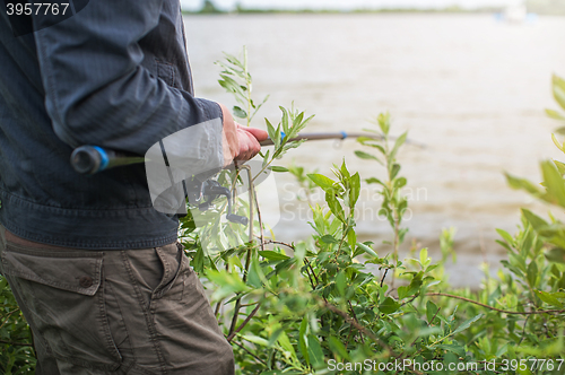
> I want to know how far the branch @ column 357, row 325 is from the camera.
Roughly 1.29 metres
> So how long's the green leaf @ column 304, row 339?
Roughly 0.09 metres
